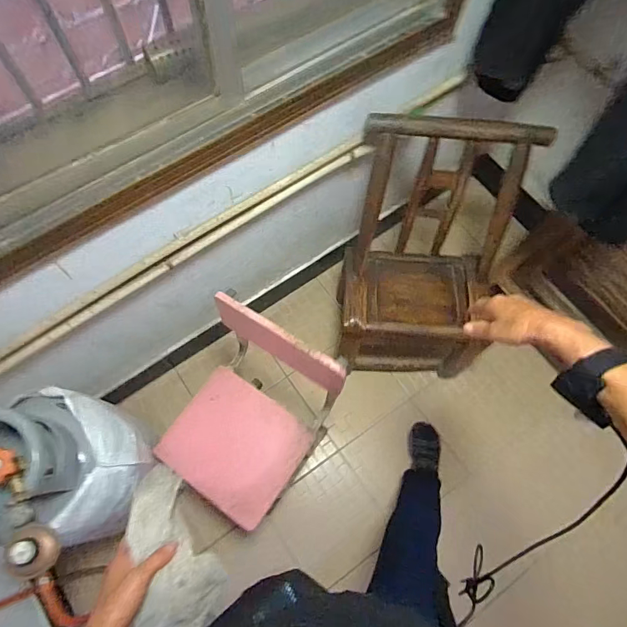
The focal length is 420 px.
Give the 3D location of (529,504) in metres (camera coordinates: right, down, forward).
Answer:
(0.693, 0.618, 1.362)

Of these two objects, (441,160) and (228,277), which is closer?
(441,160)

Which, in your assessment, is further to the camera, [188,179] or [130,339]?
[130,339]

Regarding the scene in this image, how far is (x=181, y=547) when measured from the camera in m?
0.506

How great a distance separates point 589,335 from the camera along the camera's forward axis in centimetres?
45.6

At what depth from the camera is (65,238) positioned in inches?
30.43

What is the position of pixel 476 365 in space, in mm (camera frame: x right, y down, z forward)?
(572, 186, 1512)

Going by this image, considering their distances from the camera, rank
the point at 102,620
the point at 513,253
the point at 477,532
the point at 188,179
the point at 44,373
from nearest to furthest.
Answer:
the point at 102,620
the point at 188,179
the point at 44,373
the point at 477,532
the point at 513,253

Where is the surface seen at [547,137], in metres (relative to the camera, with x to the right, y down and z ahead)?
(0.532, -0.398, 1.013)

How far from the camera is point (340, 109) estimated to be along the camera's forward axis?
98.0 cm

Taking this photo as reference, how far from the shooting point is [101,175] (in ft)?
2.386

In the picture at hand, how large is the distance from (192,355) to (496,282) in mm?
1100

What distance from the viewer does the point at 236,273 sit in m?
1.307

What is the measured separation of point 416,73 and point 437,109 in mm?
183

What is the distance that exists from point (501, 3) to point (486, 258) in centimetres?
57.3

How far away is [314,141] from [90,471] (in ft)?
2.797

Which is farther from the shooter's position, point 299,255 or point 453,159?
point 299,255

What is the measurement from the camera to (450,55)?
1.056m

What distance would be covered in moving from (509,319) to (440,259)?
0.817 m

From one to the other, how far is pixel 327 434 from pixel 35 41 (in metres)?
1.485

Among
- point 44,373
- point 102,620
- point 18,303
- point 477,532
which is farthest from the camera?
point 477,532

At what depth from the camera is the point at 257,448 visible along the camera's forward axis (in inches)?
41.39

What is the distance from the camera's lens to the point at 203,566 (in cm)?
51.3
